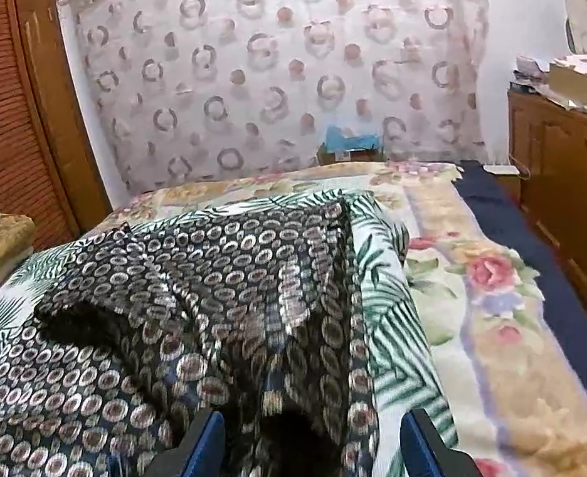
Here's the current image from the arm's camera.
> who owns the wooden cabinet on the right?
Can't tell who owns the cabinet from a photo.
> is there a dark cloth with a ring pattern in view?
yes, a dark one with pale rings
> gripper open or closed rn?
open, fingers apart
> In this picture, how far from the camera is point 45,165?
1.29 m
